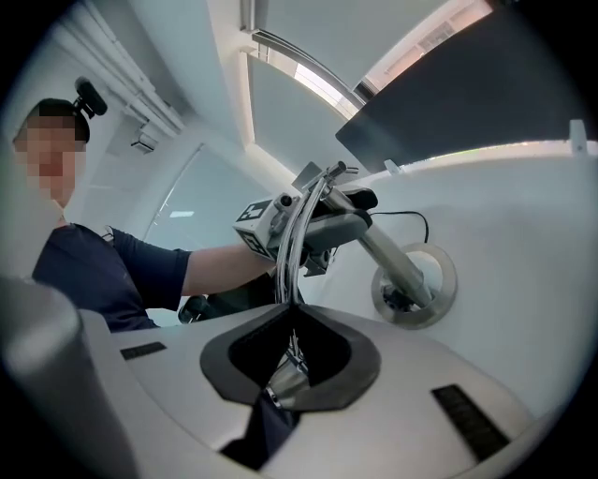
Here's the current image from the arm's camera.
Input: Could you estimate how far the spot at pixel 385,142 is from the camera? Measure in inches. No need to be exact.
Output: Approximately 15 in
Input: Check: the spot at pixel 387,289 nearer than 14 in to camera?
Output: Yep
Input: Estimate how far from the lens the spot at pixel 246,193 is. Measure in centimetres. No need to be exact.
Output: Approximately 184 cm
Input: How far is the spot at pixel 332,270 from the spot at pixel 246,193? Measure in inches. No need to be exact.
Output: Approximately 70 in
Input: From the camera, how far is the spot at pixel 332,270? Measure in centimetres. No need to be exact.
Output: Approximately 45 cm
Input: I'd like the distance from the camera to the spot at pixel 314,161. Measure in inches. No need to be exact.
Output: Approximately 48 in
